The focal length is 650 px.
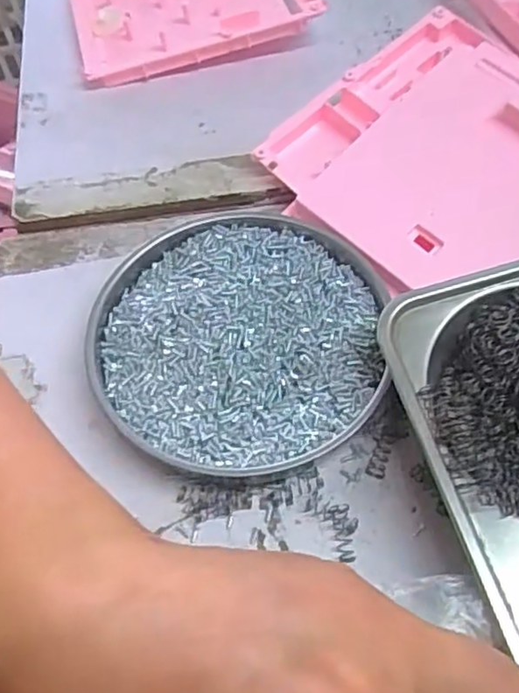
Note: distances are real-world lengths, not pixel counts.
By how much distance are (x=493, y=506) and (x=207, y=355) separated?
5.37 inches

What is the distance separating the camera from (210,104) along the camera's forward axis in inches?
15.81

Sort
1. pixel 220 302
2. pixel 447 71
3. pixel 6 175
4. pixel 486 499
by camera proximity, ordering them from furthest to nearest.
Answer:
1. pixel 6 175
2. pixel 447 71
3. pixel 220 302
4. pixel 486 499

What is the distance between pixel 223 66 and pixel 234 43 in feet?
0.063

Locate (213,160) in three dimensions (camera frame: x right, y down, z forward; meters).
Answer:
(-0.027, -0.107, 0.373)

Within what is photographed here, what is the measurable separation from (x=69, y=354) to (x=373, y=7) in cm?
32.5

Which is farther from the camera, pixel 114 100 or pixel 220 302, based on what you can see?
pixel 114 100

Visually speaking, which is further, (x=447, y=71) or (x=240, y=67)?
(x=240, y=67)

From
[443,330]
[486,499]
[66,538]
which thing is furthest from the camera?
[443,330]

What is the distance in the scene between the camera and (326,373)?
11.62 inches

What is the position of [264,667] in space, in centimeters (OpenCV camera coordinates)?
(0.1, 6.9, 14.6)

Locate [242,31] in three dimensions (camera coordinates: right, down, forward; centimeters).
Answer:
(-1.1, -19.7, 39.9)

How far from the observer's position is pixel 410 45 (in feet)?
1.237

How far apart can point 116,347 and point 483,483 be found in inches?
6.58

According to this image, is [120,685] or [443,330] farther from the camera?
[443,330]

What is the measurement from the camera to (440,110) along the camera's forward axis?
33.6 cm

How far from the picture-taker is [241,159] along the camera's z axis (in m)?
0.370

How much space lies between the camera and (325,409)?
0.283 meters

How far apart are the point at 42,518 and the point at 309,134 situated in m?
0.261

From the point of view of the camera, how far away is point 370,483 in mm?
281

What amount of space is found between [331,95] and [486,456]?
226 millimetres

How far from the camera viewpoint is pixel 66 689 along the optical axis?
151mm

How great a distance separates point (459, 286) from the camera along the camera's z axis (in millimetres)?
272
